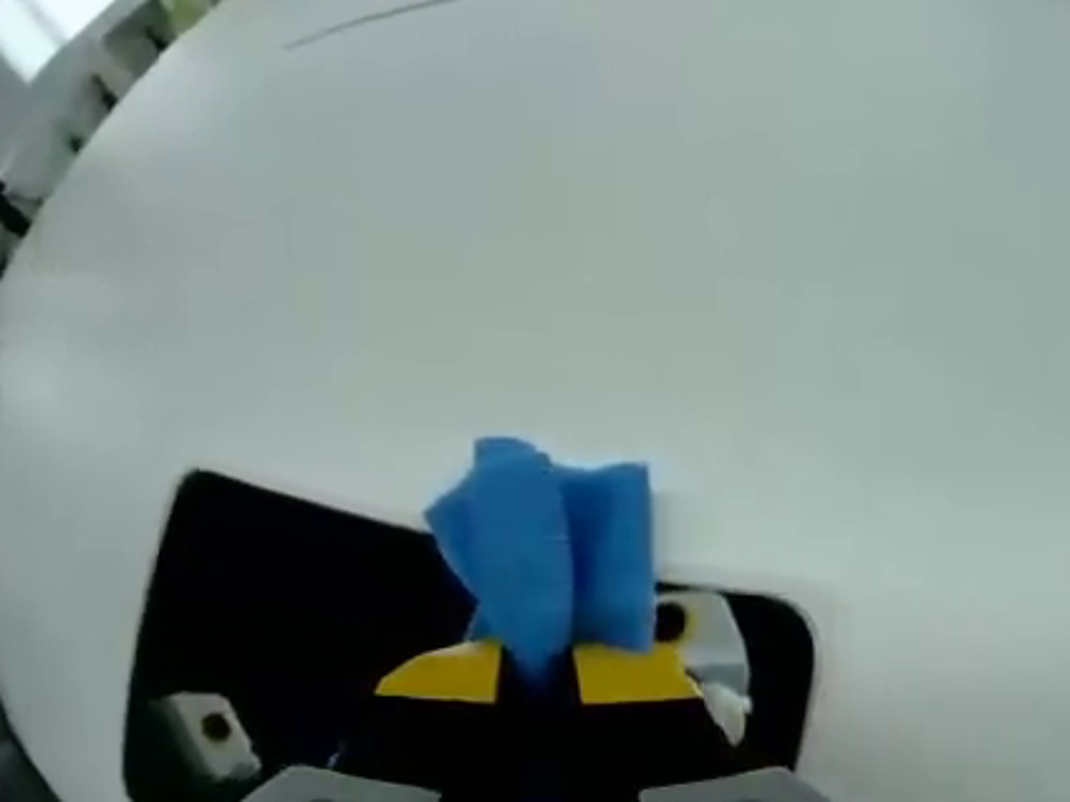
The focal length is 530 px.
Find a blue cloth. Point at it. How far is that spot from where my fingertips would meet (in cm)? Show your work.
Where the fingertips would meet: at (555, 622), depth ≈ 12.8 cm
Blue cloth: at (546, 538), depth ≈ 10.9 cm
Forward = object depth - fingertip depth = 10.9 - 12.8 = -1.9 cm
Right of the fingertips ≈ -0.4 cm
Down from the fingertips ≈ -2.8 cm
Distance = √(forward² + right² + down²) = √((-1.9)² + (-0.4)² + (-2.8)²) = 3.4 cm
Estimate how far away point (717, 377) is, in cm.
15.0
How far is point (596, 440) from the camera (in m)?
0.153
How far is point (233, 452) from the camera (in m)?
0.191
